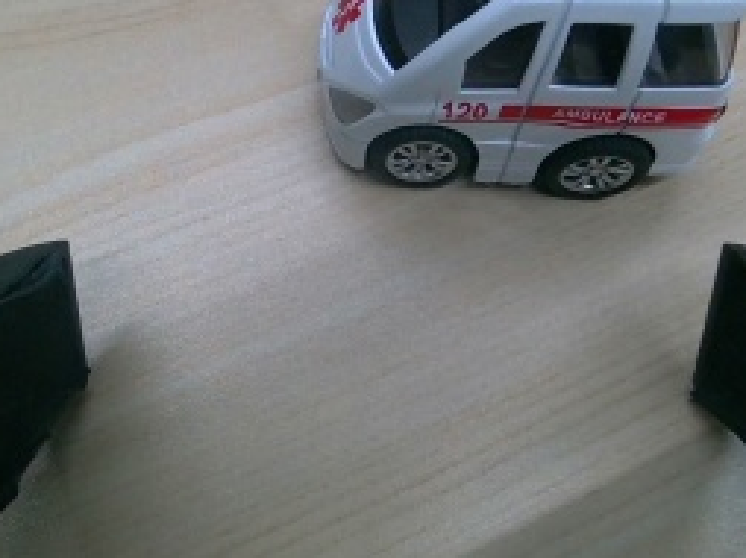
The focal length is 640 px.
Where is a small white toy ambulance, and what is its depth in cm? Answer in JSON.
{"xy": [536, 10], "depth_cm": 8.0}
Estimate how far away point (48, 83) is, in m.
0.122
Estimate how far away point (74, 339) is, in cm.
8.3
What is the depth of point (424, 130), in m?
0.098
